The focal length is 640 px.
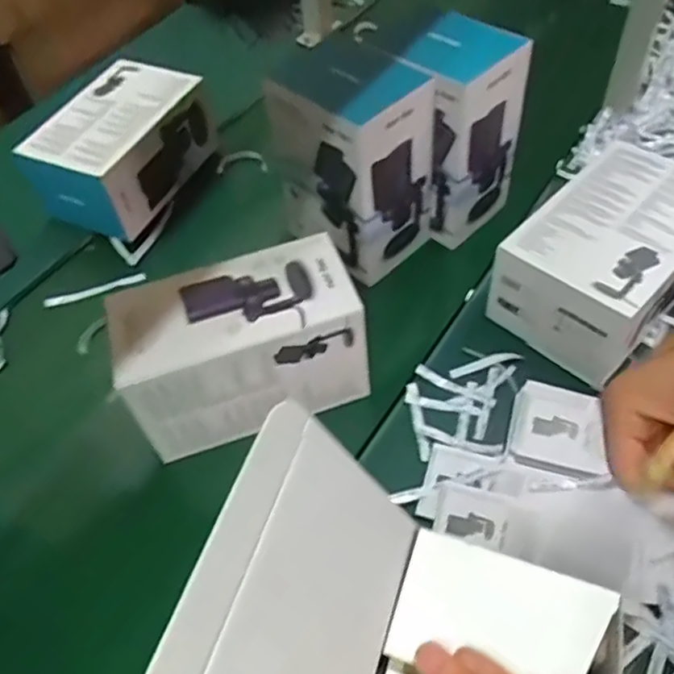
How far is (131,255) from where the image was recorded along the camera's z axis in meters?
0.849

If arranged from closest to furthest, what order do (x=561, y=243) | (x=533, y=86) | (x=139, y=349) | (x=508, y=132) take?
(x=139, y=349)
(x=561, y=243)
(x=508, y=132)
(x=533, y=86)

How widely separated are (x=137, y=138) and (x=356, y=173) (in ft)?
1.046

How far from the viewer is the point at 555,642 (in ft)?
1.106

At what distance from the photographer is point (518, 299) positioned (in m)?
0.682

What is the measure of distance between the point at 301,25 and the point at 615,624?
3.513 ft

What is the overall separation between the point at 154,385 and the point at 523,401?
14.57 inches

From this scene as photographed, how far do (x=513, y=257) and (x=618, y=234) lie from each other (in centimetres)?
11.4

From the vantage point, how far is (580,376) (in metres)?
0.686

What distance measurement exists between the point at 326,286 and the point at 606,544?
1.146ft

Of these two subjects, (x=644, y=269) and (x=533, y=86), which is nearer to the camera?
(x=644, y=269)

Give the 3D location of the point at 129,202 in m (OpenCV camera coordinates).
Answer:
(-0.270, -0.175, 0.826)

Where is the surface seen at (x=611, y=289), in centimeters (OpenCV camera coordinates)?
(26.3, -4.5, 60.8)

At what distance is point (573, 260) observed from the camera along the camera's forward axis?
2.066ft

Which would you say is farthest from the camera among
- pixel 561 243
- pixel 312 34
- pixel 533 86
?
pixel 533 86

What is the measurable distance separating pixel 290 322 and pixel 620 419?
0.299m

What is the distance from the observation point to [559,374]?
678mm

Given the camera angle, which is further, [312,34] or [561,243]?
[312,34]

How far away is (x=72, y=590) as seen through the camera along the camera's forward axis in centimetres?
77.6

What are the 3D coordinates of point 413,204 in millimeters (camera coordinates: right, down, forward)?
(90, -156, 747)

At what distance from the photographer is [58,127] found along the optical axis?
0.836 m

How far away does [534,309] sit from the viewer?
674mm

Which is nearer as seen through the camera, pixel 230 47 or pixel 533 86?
pixel 230 47
